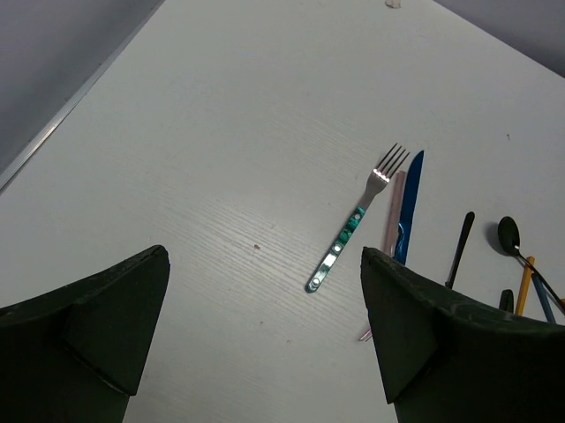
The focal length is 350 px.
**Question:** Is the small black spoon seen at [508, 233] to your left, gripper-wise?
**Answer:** no

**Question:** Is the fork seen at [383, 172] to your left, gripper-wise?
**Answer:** no

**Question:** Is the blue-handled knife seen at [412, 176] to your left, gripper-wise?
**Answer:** no

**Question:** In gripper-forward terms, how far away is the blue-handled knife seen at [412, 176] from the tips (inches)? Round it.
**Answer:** roughly 9 in

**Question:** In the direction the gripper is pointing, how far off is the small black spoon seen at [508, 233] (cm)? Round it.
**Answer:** roughly 17 cm

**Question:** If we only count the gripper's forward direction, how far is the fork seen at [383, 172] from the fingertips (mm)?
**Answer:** roughly 238 mm

